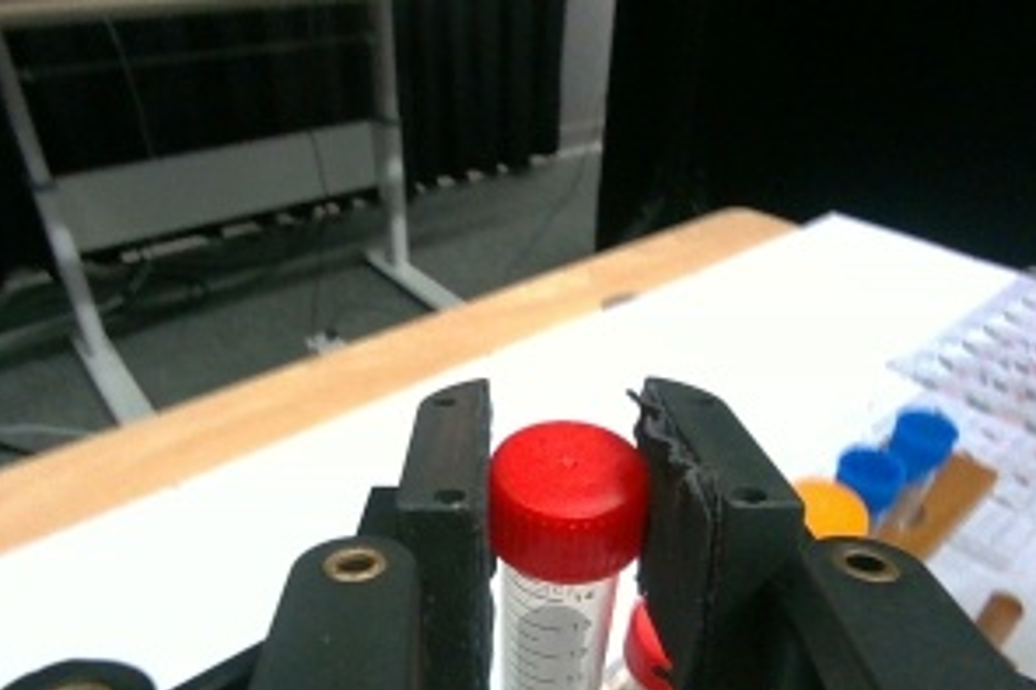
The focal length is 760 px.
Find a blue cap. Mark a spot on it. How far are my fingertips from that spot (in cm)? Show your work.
Where the fingertips would meet: pixel (558, 471), depth ≈ 11.4 cm
Blue cap: pixel (922, 439), depth ≈ 21.1 cm
Forward = object depth − fingertip depth = 21.1 − 11.4 = 9.7 cm
Right of the fingertips ≈ 11.0 cm
Down from the fingertips ≈ -0.2 cm
Total distance = √(forward² + right² + down²) = √(9.7² + 11.0² + (-0.2)²) = 14.7 cm
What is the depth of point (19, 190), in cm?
183.7
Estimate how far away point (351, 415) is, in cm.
42.6
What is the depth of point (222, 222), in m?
2.158
